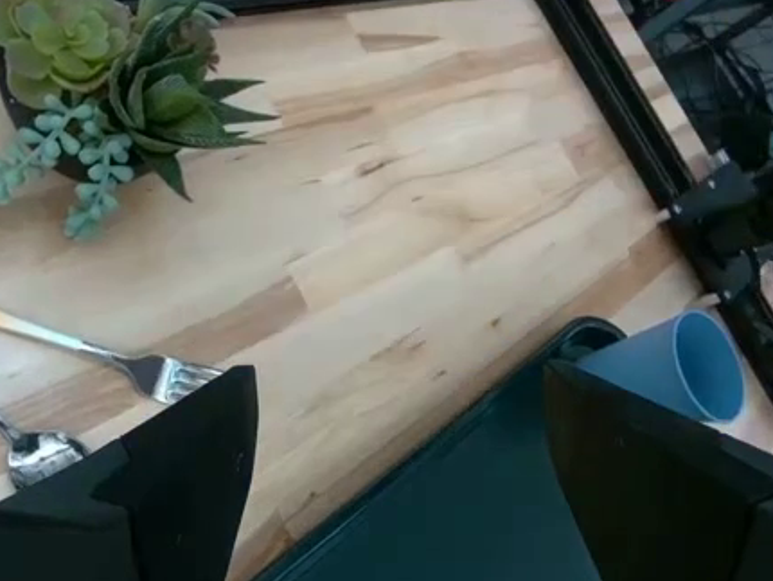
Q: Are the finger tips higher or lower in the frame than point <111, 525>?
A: The finger tips are higher in the frame.
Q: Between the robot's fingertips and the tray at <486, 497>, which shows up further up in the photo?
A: The robot's fingertips are further up in the photo.
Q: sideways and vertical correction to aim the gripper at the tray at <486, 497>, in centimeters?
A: 8.9 cm right and 22.3 cm down to line up with the tray at <486, 497>.
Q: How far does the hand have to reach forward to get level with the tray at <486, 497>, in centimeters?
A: I'd say 23.9 cm.
